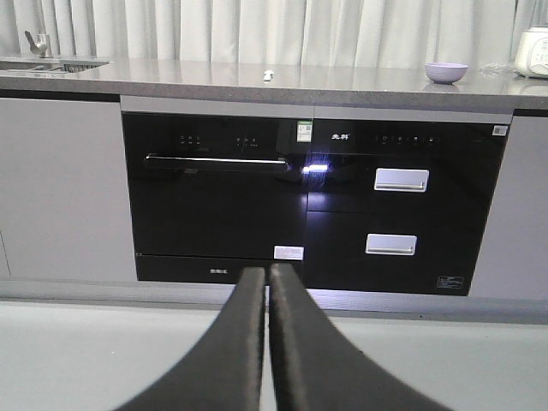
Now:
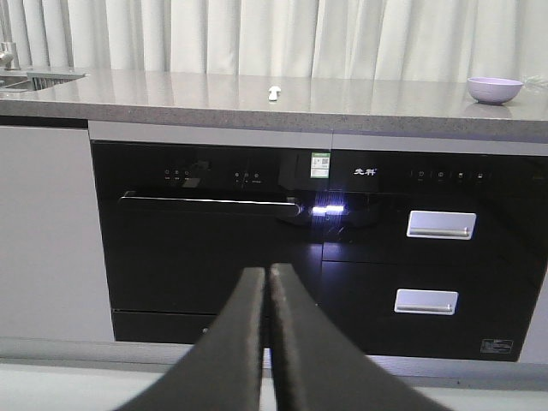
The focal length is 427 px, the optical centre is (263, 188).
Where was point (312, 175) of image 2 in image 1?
[299, 139]
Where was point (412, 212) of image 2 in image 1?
[378, 170]
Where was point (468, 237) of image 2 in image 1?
[423, 190]
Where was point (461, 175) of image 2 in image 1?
[416, 138]
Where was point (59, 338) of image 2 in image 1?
[91, 279]
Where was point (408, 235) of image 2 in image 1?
[375, 188]
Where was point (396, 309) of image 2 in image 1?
[367, 251]
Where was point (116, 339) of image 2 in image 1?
[139, 279]
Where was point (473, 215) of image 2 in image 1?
[427, 171]
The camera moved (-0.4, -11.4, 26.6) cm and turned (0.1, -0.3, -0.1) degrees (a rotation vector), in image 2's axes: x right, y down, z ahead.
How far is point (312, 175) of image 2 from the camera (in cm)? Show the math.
Same point in image 1: (299, 139)
Lens distortion: small
Without the rotation = (299, 139) rotated by (-0.1, 0.3, 0.1) degrees = (301, 140)
Parallax in y = 140 - 175 = -35 px
Pixels from centre = 140 - 188 = -48 px
Depth = (focal length * move down - pixels from centre * move ahead) / parallax = (427 * (-11.4) - (-48) * 26.6) / (-35) = (-4867.8 - (-1276.8)) / (-35) = -3591 / (-35) = 102.6 cm
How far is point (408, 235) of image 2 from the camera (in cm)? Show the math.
Same point in image 1: (375, 188)
Lens distortion: small
Without the rotation = (375, 188) rotated by (-0.1, 0.3, 0.1) degrees = (377, 189)
Parallax in y = 189 - 235 = -46 px
Pixels from centre = 189 - 188 = 1 px
Depth = (focal length * move down - pixels from centre * move ahead) / parallax = (427 * (-11.4) - 1 * 26.6) / (-46) = (-4867.8 - 26.6) / (-46) = -4894.4 / (-46) = 106.4 cm
